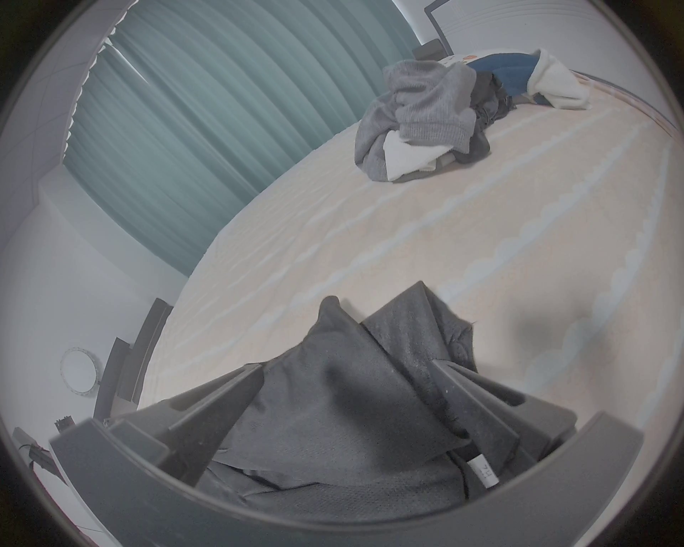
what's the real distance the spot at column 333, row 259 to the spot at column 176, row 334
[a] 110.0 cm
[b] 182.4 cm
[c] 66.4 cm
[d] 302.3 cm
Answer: [c] 66.4 cm
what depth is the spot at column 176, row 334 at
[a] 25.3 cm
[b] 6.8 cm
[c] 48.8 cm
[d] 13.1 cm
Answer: [c] 48.8 cm
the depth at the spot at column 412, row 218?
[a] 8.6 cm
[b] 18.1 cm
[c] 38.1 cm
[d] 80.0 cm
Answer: [b] 18.1 cm
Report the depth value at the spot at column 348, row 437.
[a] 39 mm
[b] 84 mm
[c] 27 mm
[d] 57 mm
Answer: [b] 84 mm
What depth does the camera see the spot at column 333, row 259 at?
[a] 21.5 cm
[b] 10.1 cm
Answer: [a] 21.5 cm
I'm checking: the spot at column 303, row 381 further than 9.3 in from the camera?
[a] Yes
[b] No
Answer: [b] No
